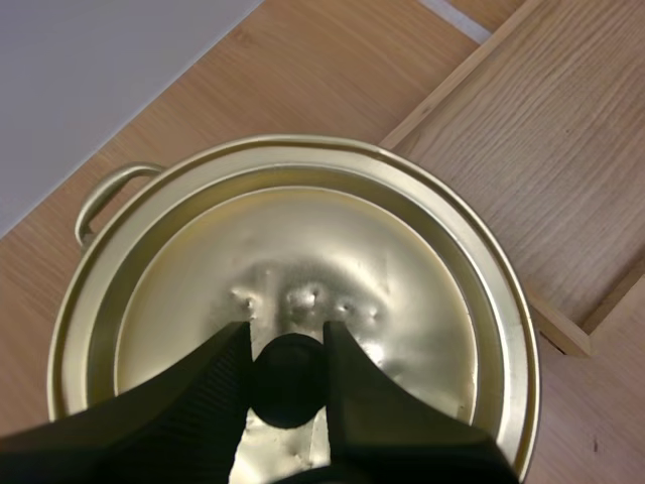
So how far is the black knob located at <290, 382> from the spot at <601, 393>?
19.5cm
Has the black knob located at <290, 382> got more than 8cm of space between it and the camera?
yes
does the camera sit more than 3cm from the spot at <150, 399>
yes
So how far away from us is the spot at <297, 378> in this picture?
11.7cm
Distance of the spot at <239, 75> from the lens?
28.1cm
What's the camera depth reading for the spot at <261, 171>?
14.5cm
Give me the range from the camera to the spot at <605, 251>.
22.5cm
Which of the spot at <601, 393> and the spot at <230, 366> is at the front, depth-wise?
the spot at <230, 366>
